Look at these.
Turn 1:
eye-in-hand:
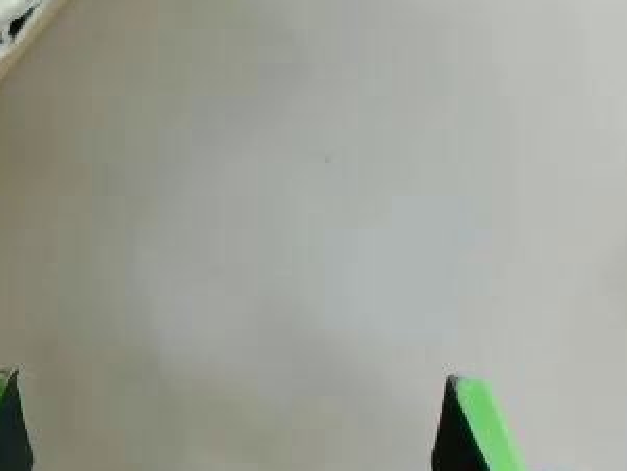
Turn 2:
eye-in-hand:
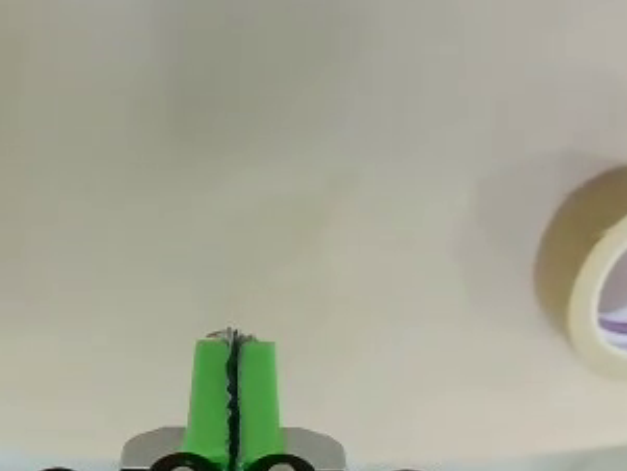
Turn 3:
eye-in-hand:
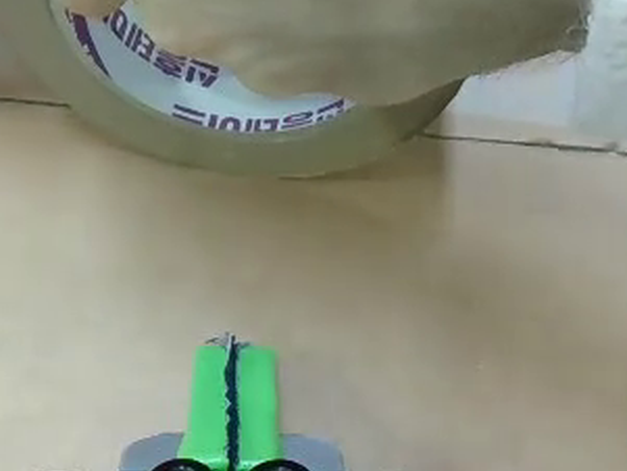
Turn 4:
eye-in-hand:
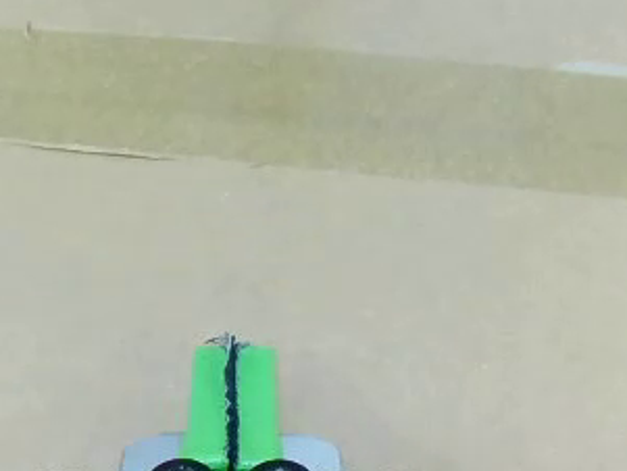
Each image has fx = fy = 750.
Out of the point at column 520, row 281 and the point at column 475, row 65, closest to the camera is the point at column 520, row 281.
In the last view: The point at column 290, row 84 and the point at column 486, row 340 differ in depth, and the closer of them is the point at column 486, row 340.
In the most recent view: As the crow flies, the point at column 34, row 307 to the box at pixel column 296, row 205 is 7.0 cm.
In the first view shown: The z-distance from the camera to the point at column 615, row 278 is 29.6 cm.
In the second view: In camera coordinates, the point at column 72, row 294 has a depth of 40.2 cm.
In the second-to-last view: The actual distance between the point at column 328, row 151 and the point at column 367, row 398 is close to 6.5 cm.
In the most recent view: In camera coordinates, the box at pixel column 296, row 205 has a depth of 19.3 cm.
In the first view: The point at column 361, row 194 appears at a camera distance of 27.0 cm.
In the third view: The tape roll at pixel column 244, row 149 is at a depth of 19.2 cm.
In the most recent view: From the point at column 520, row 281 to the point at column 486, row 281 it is 0.8 cm.
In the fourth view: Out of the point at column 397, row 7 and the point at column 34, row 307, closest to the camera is the point at column 34, row 307.
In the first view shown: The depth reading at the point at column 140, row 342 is 24.6 cm.
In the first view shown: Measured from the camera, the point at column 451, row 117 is 28.2 cm away.
